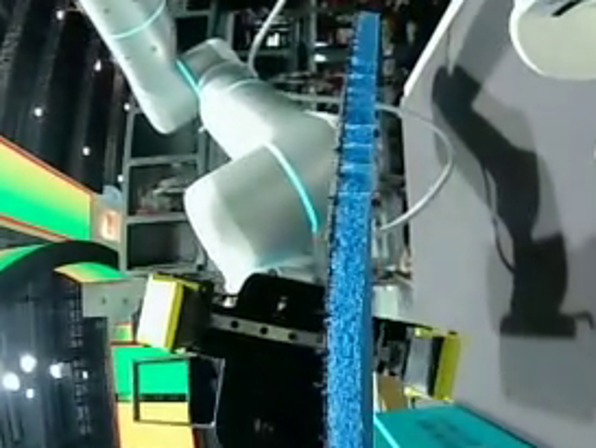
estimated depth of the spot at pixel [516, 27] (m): 0.14
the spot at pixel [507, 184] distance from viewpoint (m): 0.50
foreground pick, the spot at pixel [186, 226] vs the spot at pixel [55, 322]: spot at pixel [186, 226]
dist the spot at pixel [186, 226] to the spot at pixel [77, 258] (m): 3.84
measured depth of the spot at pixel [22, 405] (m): 4.62
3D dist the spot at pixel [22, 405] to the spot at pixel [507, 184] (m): 5.91
